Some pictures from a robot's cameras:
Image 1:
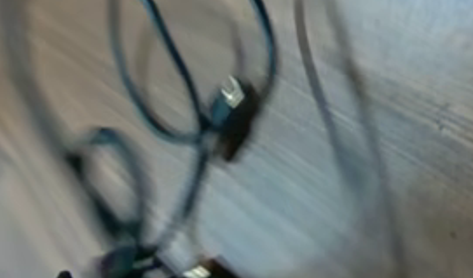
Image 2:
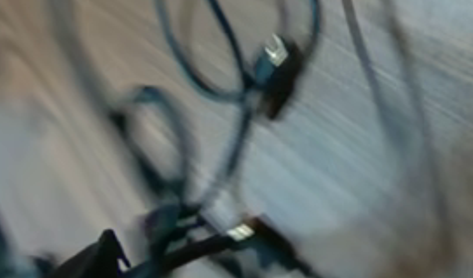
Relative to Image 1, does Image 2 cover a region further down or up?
Down
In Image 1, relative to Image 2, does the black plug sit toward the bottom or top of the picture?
Bottom
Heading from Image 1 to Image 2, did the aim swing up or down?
Down
